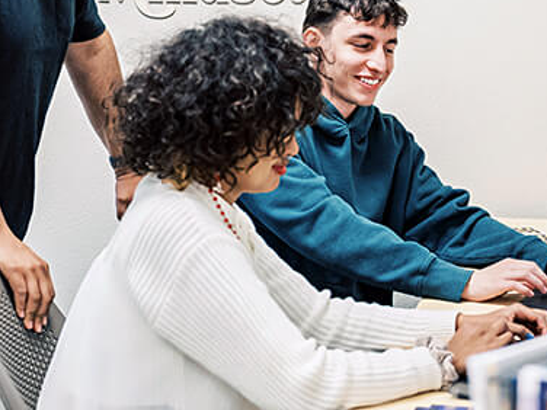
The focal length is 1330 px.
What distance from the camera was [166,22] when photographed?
118 inches

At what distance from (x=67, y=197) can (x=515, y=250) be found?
43.8 inches

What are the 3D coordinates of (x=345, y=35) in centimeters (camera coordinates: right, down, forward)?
(13, -31, 245)

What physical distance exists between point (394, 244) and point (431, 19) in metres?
0.85

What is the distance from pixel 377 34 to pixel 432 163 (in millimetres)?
616

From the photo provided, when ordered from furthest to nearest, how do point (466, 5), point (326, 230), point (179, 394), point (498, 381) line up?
point (466, 5)
point (326, 230)
point (179, 394)
point (498, 381)

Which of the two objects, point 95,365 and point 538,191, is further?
point 538,191

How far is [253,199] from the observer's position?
232cm

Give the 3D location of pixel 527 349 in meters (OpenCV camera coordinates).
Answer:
(0.17, 0.10, 0.89)

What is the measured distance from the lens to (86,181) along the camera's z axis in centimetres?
307

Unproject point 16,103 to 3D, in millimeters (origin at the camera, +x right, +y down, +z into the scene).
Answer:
(-448, -177, 2321)

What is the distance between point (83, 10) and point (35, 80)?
0.89 feet

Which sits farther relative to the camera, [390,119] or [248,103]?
[390,119]

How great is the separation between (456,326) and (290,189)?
17.6 inches

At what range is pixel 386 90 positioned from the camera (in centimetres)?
298

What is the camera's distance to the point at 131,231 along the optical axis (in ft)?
5.71

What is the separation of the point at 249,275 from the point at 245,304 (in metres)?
0.04

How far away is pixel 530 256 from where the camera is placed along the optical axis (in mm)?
2433

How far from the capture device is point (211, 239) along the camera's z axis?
1.70 m

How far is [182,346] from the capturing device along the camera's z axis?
1.71m

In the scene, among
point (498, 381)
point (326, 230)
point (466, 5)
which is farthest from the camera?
point (466, 5)

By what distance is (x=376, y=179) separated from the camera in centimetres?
258

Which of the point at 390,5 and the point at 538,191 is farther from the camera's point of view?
the point at 538,191
